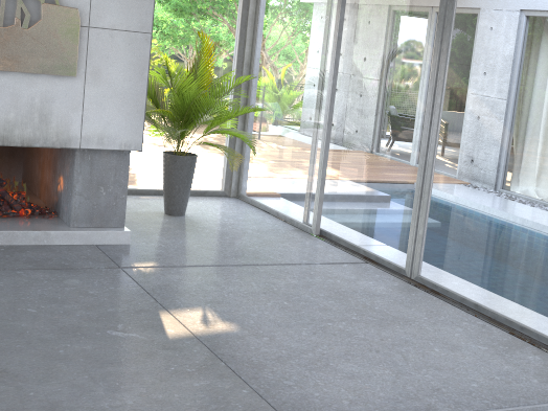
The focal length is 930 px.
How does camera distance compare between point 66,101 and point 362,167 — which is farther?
point 362,167

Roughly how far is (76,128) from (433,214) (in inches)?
112

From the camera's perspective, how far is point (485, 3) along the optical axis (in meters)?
6.64

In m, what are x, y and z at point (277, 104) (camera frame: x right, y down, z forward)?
(0.04, -1.03, 9.41)

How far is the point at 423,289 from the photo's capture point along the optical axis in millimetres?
7134

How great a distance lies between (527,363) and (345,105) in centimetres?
342

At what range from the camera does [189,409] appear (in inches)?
176

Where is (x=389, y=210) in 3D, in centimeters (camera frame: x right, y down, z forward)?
(96, 4, 772)

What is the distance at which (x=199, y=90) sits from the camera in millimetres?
8834

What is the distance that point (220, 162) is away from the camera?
400 inches

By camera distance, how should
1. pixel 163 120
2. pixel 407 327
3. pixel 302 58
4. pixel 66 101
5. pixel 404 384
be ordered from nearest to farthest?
pixel 404 384 → pixel 407 327 → pixel 66 101 → pixel 302 58 → pixel 163 120

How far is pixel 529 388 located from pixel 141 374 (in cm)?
217

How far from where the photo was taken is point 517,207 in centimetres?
632

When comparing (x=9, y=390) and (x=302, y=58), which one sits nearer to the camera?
(x=9, y=390)

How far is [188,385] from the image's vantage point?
4760 mm

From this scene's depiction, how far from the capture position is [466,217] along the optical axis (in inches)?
268

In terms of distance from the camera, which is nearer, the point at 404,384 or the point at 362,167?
the point at 404,384

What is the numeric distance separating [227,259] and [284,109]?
2362mm

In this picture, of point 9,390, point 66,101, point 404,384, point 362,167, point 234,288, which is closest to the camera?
point 9,390

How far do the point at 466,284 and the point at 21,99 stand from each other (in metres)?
3.59

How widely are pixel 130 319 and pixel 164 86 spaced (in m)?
4.45

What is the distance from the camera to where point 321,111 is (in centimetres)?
860

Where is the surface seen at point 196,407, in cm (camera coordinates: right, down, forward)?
(-37, 97, 450)
